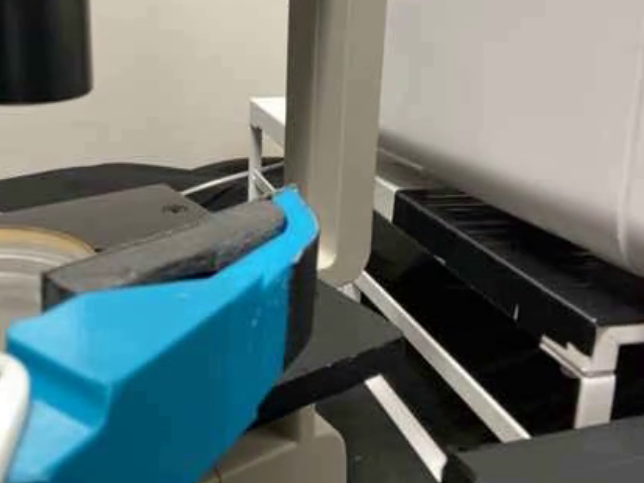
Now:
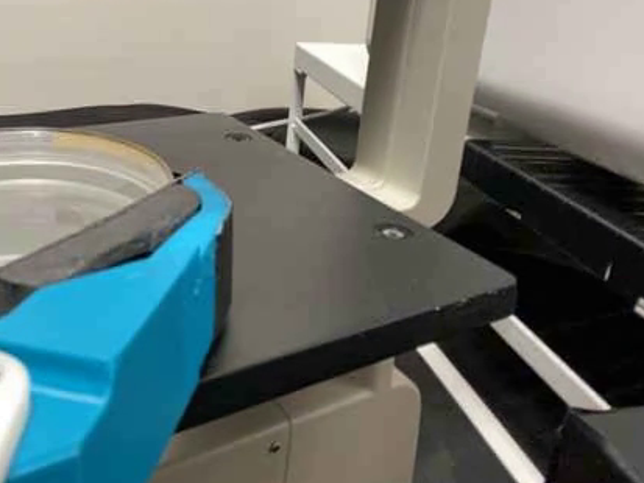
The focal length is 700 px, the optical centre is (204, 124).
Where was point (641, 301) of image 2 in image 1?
[544, 338]
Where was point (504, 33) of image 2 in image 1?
[419, 94]
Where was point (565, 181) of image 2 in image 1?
[481, 227]
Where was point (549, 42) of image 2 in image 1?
[456, 102]
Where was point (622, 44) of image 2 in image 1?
[513, 104]
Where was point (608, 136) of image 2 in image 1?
[510, 187]
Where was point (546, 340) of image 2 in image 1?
[479, 377]
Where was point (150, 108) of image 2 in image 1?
[116, 167]
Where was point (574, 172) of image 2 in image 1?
[491, 218]
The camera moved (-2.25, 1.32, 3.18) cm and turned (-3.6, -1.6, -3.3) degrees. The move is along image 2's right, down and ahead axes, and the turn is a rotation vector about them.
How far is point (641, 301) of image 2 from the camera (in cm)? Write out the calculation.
Match in image 1: (544, 338)
Lens distortion: small
Without the rotation = (544, 338) rotated by (3.6, 1.6, 3.3) degrees = (550, 313)
Shift in x = 550 - 641 = -91 px
Pixels from centre = 550 - 204 = 346 px
Depth = (focal length × move right - pixels from centre × move ahead) / shift = (700 × (-2.25) - 346 × 3.18) / (-91) = (-1575 - 1100.28) / (-91) = -2675.28 / (-91) = 29.4 cm
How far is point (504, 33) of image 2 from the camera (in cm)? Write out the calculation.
Match in image 1: (419, 94)
Lens distortion: small
Without the rotation = (419, 94) rotated by (3.6, 1.6, 3.3) degrees = (444, 62)
Shift in x = 444 - 504 = -60 px
Pixels from centre = 444 - 204 = 240 px
Depth = (focal length × move right - pixels from centre × move ahead) / shift = (700 × (-2.25) - 240 × 3.18) / (-60) = (-1575 - 763.2) / (-60) = -2338.2 / (-60) = 39.0 cm
